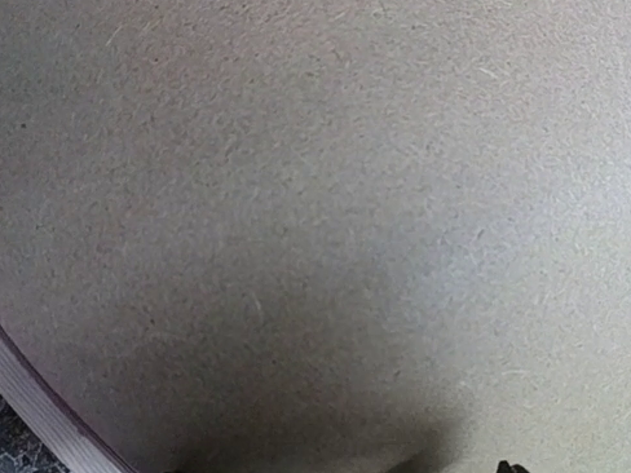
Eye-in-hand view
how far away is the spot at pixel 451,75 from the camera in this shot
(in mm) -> 86
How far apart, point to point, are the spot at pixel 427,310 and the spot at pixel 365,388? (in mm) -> 22
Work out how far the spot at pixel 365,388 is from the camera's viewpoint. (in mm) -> 94
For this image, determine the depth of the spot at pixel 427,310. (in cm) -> 9
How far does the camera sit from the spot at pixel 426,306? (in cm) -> 9
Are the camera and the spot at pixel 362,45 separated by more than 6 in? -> no
